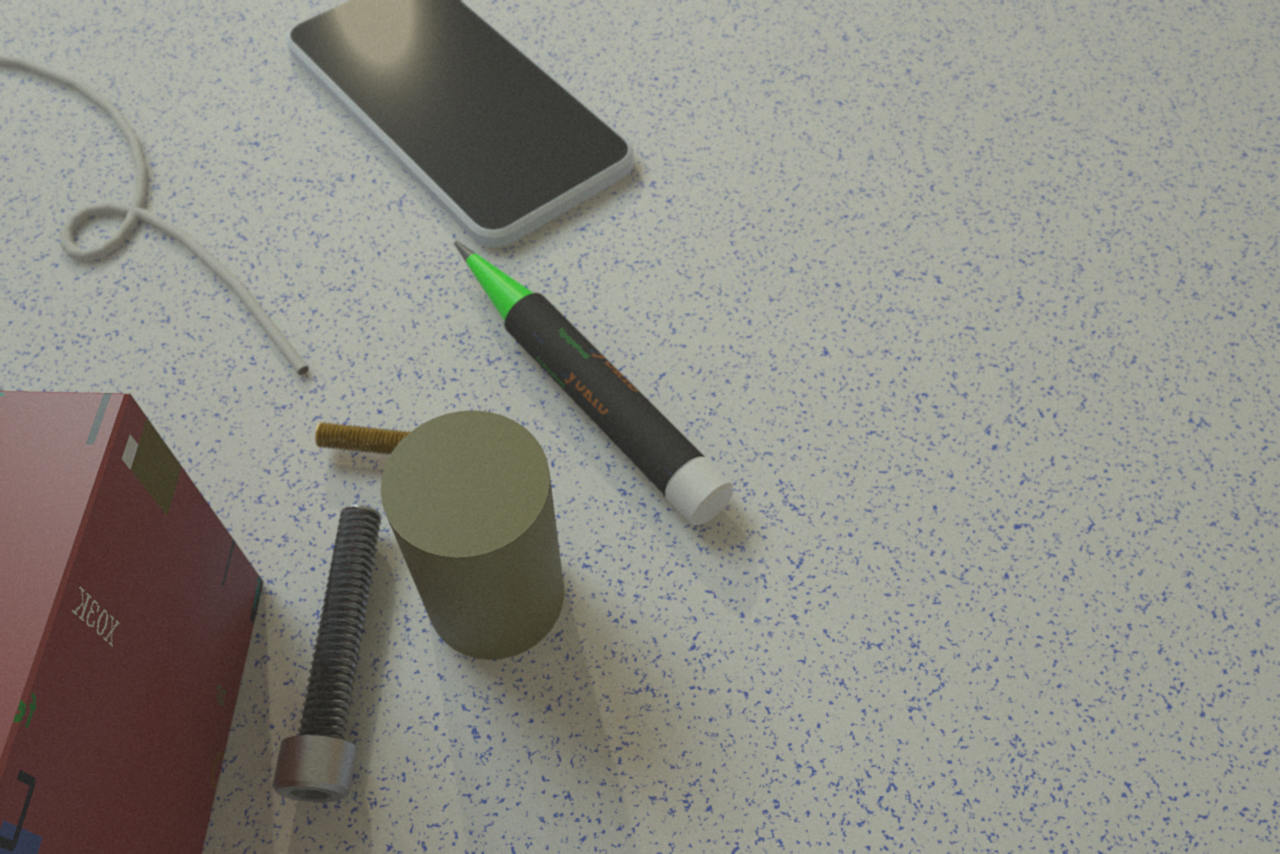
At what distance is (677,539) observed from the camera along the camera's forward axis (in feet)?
1.006

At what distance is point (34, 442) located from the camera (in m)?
0.210

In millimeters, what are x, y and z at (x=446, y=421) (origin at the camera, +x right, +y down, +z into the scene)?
(-46, -1, 251)

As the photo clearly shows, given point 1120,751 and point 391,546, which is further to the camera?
point 391,546

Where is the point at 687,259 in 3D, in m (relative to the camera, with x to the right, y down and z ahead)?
(0.016, -0.058, 0.364)

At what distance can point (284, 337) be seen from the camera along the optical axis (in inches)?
13.41

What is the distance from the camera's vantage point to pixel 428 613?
279 mm

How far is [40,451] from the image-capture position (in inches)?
8.24

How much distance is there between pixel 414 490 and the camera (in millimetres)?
241

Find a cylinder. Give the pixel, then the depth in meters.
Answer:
(477,531), 0.236 meters

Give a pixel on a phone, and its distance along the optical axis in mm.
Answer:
(462, 112), 391 mm

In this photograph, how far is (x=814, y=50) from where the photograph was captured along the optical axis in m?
0.424

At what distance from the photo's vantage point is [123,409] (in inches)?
8.49

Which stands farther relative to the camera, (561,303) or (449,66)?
(449,66)

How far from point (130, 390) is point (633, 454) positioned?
0.162 meters

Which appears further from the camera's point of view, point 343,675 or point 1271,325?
point 1271,325

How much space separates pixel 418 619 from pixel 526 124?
0.626ft

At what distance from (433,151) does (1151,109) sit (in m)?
0.274

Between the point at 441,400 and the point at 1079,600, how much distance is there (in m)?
0.198
